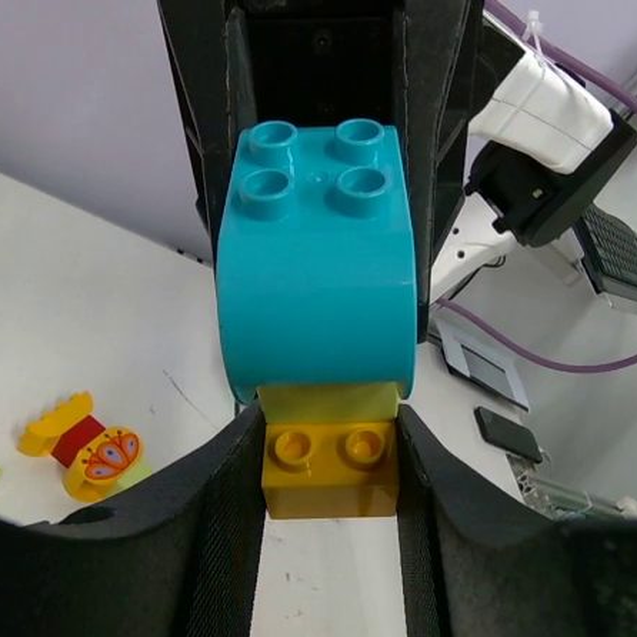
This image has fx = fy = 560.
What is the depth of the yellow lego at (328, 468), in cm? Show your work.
Real span ~ 2.3 cm
Opposite edges: (328, 425), (330, 518)
Span in pixels = sqrt((330 - 328)**2 + (518 - 425)**2) = 93 px
Depth = focal length * real span / span in pixels = 560 * 2.3 / 93 = 13.8 cm
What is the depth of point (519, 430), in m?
1.046
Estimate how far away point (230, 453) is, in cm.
10.6
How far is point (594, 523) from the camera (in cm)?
3.4
